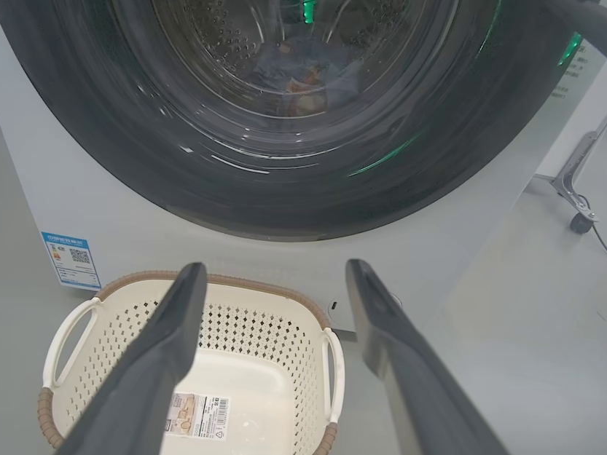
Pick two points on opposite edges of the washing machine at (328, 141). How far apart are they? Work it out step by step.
Real size ≈ 58.4 cm
Opposite edges: (6, 141), (551, 141)
Size in pixels = 551 - 6 = 545 px
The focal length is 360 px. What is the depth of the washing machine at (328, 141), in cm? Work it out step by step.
Depth = focal length · real size / size in pixels = 360 · 58.4 / 545 = 38.6 cm
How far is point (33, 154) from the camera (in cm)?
41.0
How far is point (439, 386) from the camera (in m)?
0.067
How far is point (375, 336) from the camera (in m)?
0.082
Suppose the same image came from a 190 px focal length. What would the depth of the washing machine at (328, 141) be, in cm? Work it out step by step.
Depth = focal length · real size / size in pixels = 190 · 58.4 / 545 = 20.4 cm
